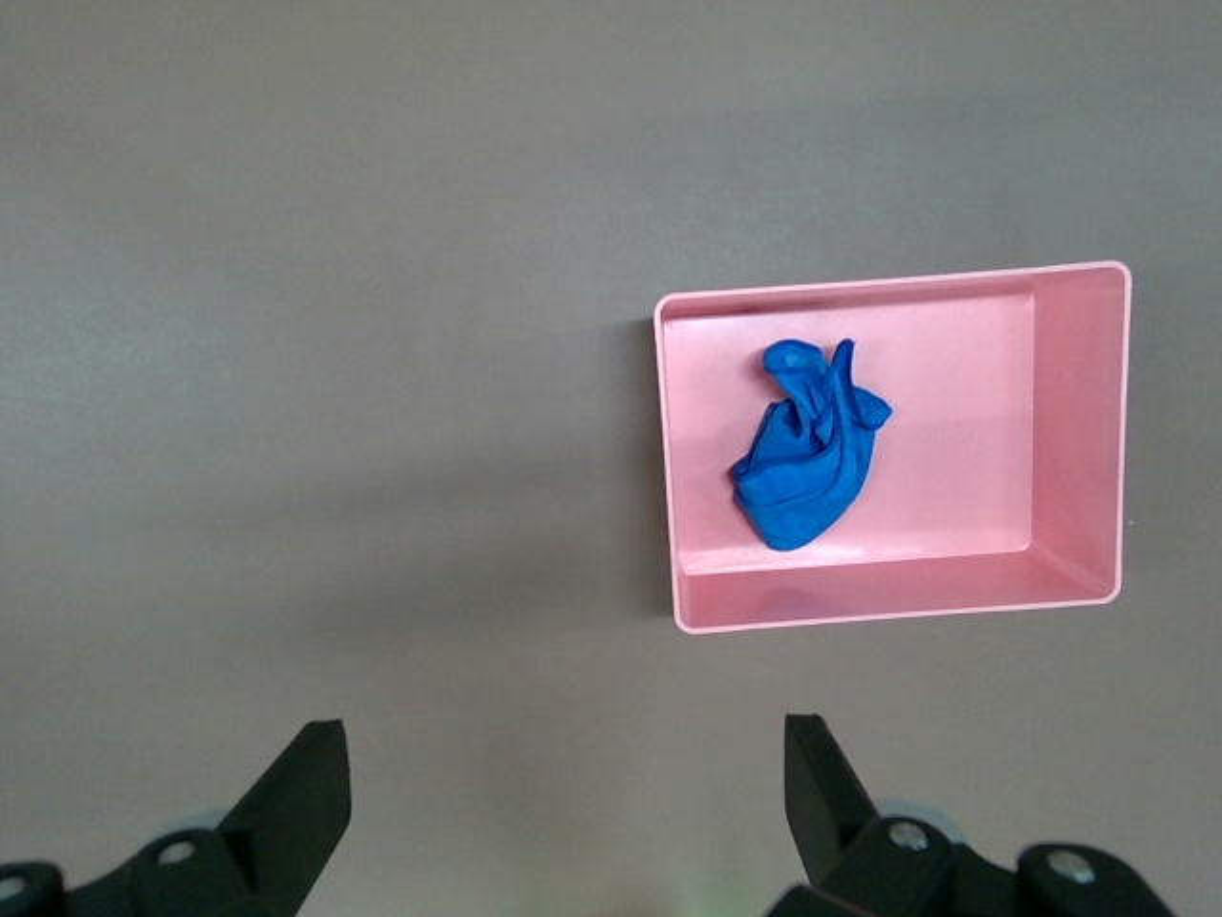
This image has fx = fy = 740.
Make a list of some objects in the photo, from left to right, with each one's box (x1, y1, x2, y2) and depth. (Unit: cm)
pink plastic bin: [655, 262, 1130, 632]; 61.1 cm
blue cloth: [731, 340, 892, 550]; 57.3 cm

